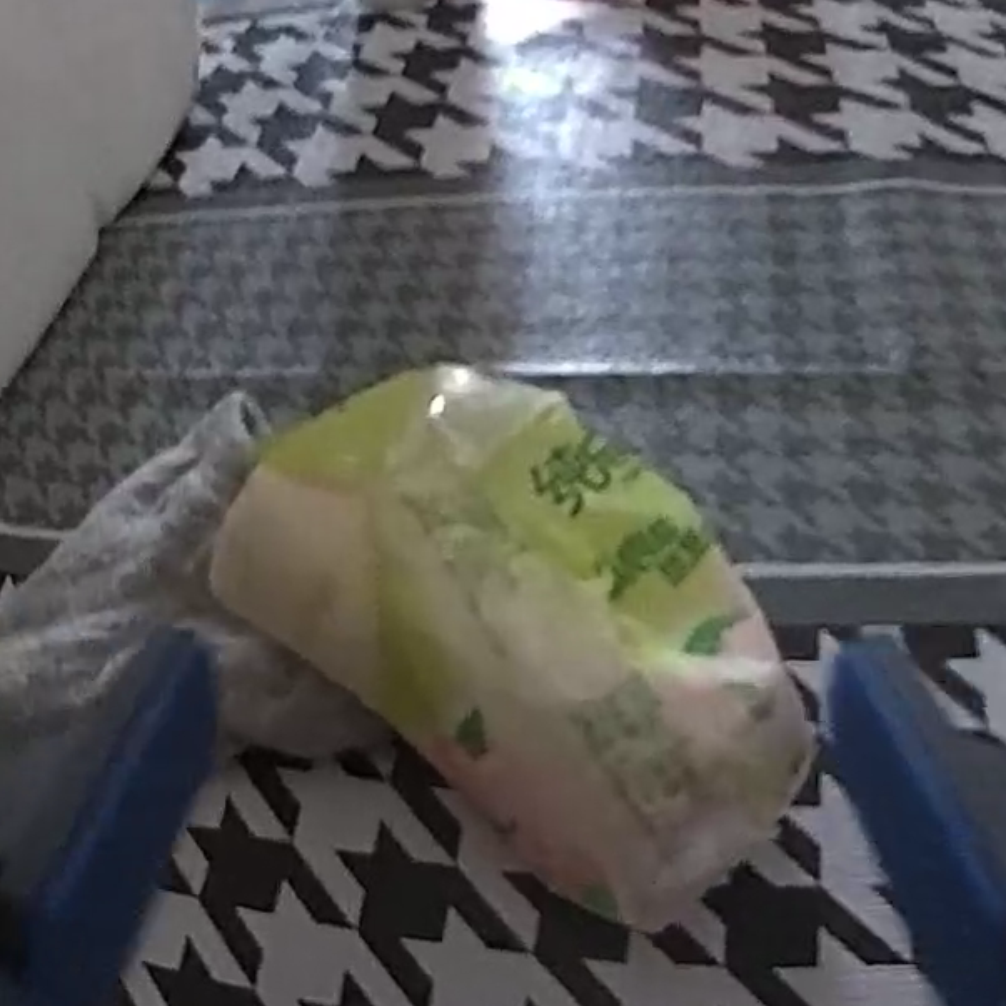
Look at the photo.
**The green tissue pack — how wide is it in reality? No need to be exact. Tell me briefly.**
The green tissue pack is roughly 2 inches across.

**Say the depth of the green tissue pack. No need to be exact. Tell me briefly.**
The distance between the lens and the green tissue pack is 5 inches.

